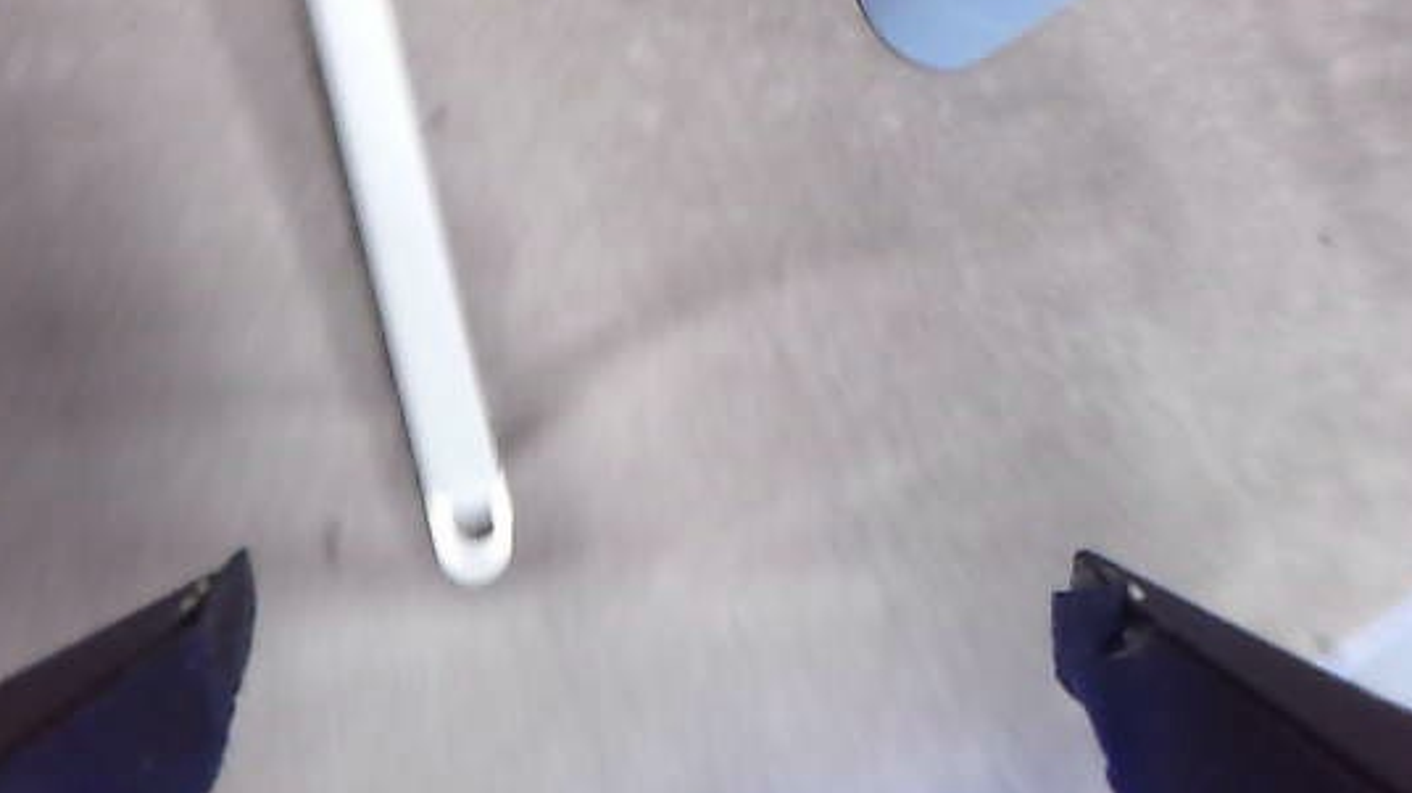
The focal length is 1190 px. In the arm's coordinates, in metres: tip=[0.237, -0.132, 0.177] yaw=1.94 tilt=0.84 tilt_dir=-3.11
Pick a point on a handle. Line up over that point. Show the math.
Handle: at (470, 512)
Spot straight below the gripper: (407, 752)
Gap right in the image ≈ 0.010 m
Gap up in the image ≈ 0.057 m
Image right, in the arm's axes = (cos(yaw), sin(yaw)) = (cos(1.94), sin(1.94)) = (-0.361, 0.933)
Image up, in the arm's axes = (-sin(yaw), cos(yaw)) = (-0.933, -0.361)
Move = gap right × image right + gap up × image up = 0.010 × (-0.361, 0.933) + 0.057 × (-0.933, -0.361) = (-0.057, -0.011) m
Target = tip + move = (0.237, -0.132) + (-0.057, -0.011) = (0.180, -0.143) m
Distance to move = √((-0.057)² + (-0.011)²) = 0.058 m
Lined up before the move (within 0.02 m)? 0.058 ≥ 0.02, so no
